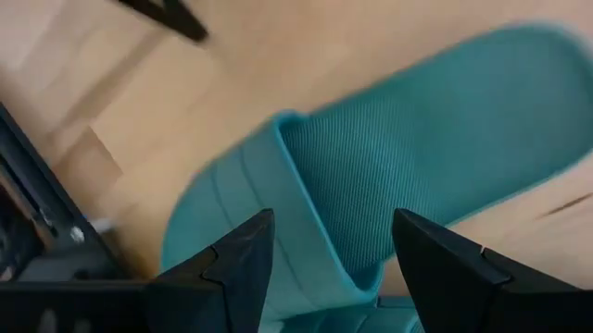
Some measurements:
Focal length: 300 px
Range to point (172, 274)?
61 millimetres
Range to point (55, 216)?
224 millimetres
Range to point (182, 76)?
212 millimetres
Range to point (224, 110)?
210 millimetres
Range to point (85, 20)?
221 millimetres
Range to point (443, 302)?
66 millimetres
